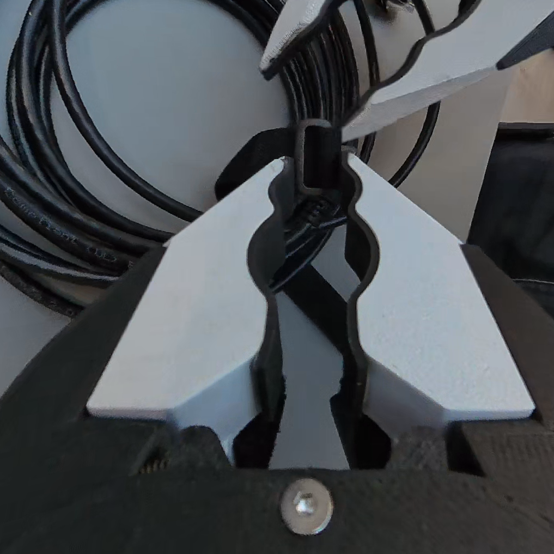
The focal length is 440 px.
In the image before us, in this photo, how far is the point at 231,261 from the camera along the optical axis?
9.3 centimetres

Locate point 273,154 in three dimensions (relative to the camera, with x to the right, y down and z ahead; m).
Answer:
(0.000, -0.047, 0.158)

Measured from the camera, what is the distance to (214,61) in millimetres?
201

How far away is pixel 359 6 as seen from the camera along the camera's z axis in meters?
0.21

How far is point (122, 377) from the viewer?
0.248ft

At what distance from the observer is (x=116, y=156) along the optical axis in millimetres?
169

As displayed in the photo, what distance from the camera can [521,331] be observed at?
0.243 ft

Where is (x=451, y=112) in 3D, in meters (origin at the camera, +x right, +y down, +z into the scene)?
(0.129, -0.122, 0.293)

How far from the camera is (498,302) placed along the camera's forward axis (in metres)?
0.08

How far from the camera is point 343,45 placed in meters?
0.22

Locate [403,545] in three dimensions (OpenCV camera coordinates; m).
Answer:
(0.014, 0.028, 0.052)

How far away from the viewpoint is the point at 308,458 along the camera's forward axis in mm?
258
